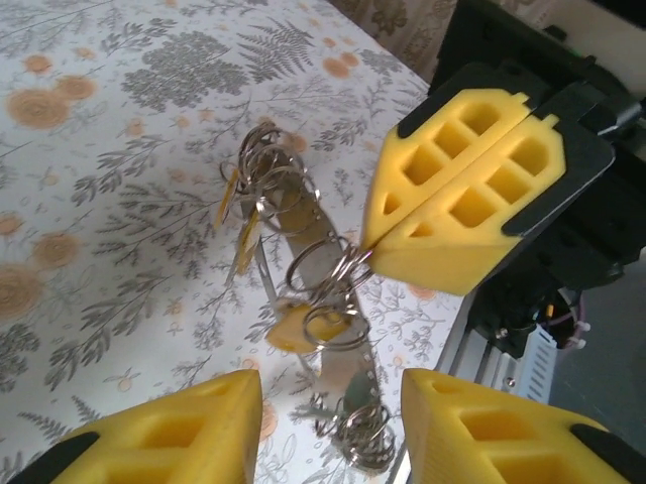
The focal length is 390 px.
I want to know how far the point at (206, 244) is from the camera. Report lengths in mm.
I'd estimate 347 millimetres.
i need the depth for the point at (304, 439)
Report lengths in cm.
30.2 centimetres or so.
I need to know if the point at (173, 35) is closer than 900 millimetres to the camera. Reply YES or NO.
YES
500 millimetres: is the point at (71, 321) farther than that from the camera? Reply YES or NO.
NO
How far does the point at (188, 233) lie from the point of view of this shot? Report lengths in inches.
13.6 inches or so.
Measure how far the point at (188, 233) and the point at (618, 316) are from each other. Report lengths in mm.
It's about 572 millimetres.
